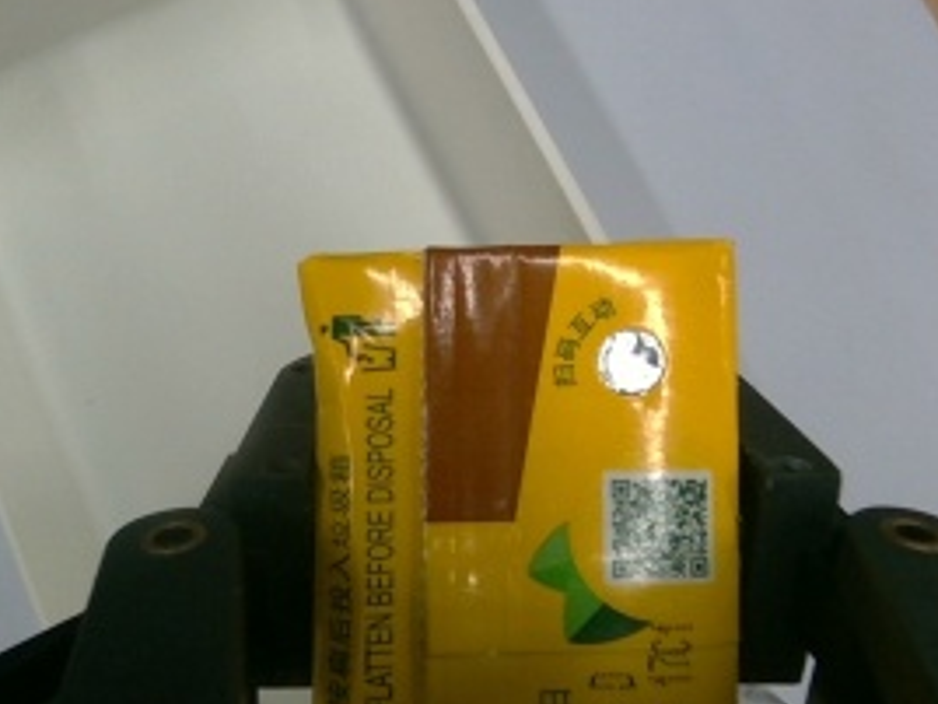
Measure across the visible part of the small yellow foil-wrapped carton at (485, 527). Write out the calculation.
Real size ≈ 4.2 cm
Endpoints: (319, 532), (736, 520)
Size in the image = √((736 − 319)² + (532 − 520)²) = 417 px
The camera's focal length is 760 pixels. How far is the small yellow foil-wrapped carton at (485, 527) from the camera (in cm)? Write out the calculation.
Distance from the camera = focal length × real size / size in the image = 760 × 4.2 / 417 = 7.7 cm
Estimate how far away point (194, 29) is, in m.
0.311
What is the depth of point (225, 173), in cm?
30.1
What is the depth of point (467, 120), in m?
0.267
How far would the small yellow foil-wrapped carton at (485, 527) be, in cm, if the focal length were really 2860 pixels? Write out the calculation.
Distance from the camera = focal length × real size / size in the image = 2860 × 4.2 / 417 = 28.8 cm
